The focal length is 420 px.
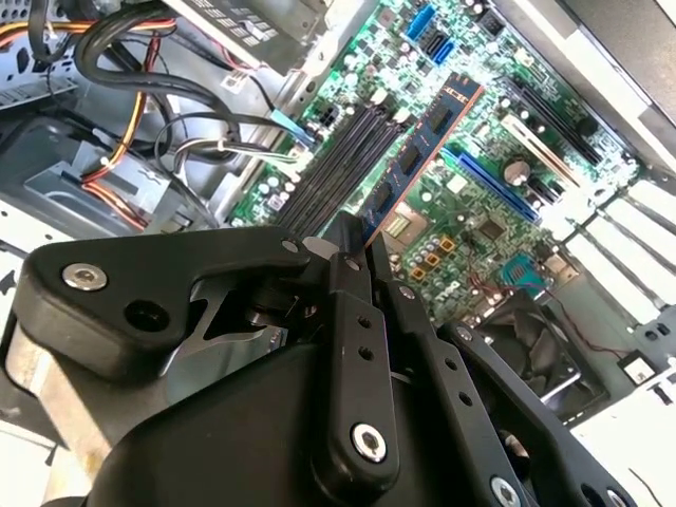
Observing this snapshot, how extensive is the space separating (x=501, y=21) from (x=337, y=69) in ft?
0.371

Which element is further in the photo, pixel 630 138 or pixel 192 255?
pixel 630 138

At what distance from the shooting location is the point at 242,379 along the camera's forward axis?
70 mm

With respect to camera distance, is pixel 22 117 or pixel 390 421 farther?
pixel 22 117

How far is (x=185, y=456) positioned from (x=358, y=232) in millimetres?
100

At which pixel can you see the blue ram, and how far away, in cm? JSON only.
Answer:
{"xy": [421, 158], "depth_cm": 13.2}

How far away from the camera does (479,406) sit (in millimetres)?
82

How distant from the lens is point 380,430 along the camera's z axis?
0.214ft

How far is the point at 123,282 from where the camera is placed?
0.232 ft

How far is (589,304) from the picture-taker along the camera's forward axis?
0.311m

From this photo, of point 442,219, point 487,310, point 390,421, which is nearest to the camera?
point 390,421

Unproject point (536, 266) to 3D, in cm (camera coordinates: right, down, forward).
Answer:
(17.4, 1.2, 36.4)

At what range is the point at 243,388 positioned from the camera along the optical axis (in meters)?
0.069

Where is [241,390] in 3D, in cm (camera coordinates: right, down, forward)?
(-1.6, 2.3, 6.8)

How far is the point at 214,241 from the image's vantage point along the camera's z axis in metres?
0.095

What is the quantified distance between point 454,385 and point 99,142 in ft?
0.939

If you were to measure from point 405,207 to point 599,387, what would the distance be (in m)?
0.186

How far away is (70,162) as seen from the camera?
289 millimetres
